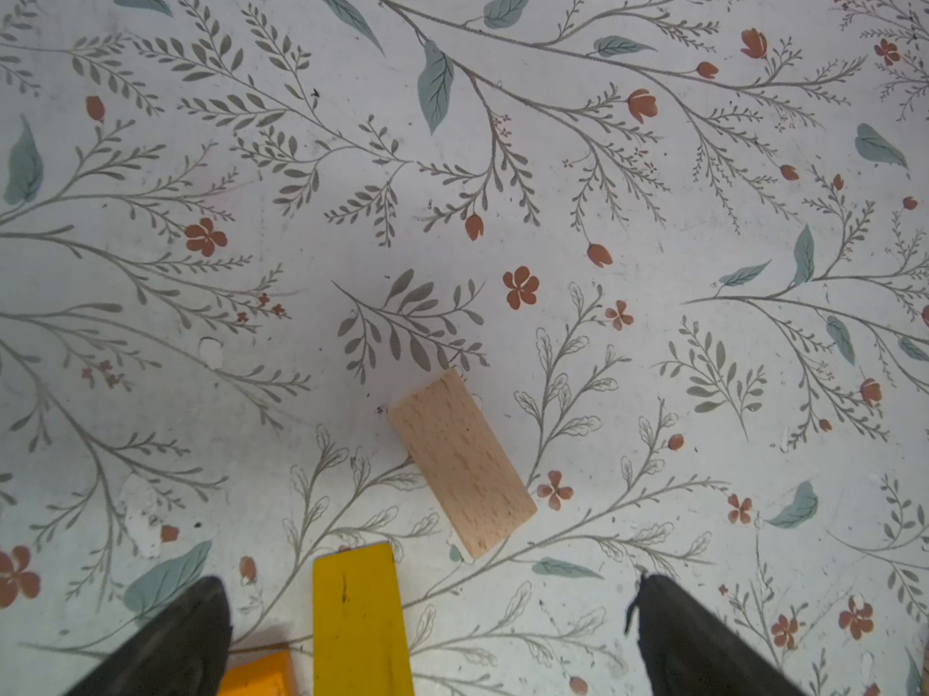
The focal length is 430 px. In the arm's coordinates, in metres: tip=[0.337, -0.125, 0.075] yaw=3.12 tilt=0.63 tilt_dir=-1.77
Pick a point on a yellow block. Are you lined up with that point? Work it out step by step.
Yellow block: pixel (365, 684)
Going straight down, the gripper lands at: (410, 525)
Gap right in the picture ~ -0.015 m
Gap up in the picture ~ -0.036 m
Picture right, in the arm's axes = (cos(yaw), sin(yaw)) = (cos(3.12), sin(3.12)) = (-1.000, 0.022)
Picture up, in the arm's axes = (-sin(yaw), cos(yaw)) = (-0.022, -1.000)
Move = gap right * picture right + gap up * picture up = -0.015 * (-1.000, 0.022) + (-0.036) * (-0.022, -1.000) = (0.016, 0.036) m
Goal = tip + move = (0.337, -0.125) + (0.016, 0.036) = (0.353, -0.089) m
Distance to move = sqrt(0.016**2 + 0.036**2) = 0.039 m
Lined up (within 0.02 m)? 0.039 >= 0.02, so no
